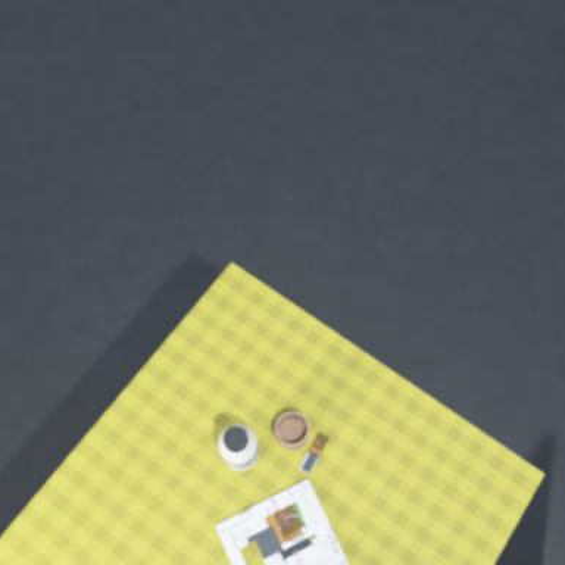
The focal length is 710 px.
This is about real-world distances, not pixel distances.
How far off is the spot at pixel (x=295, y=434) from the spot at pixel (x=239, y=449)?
About 5 in.
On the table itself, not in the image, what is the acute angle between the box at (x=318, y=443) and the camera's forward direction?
About 33 degrees.
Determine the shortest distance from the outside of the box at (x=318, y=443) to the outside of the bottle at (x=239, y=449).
About 2 in.
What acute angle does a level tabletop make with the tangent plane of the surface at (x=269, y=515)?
About 0 degrees.
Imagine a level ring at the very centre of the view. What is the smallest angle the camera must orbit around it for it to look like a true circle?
About 23 degrees.
